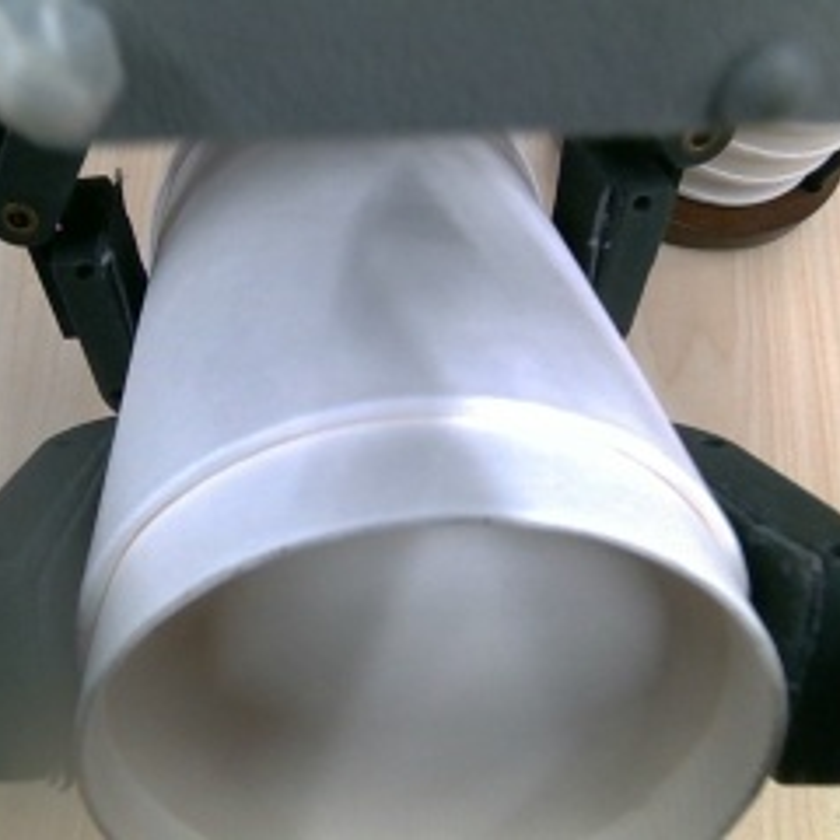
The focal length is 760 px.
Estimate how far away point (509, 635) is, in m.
0.086
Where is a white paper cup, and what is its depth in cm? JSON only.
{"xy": [428, 642], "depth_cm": 8.7}
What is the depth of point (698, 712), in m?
0.078
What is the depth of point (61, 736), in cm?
7.0
